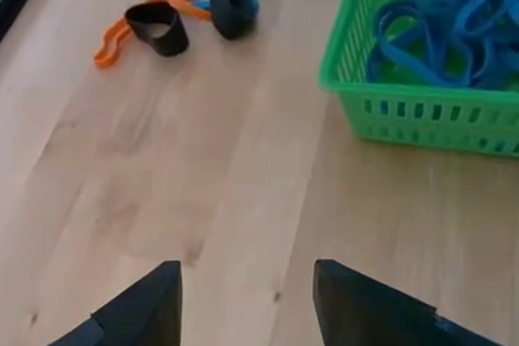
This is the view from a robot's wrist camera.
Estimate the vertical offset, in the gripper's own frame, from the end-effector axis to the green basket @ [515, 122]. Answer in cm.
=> up: 3.0 cm
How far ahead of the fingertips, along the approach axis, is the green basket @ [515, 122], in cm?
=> 7.5 cm
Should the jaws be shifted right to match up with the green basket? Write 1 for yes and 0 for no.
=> 1
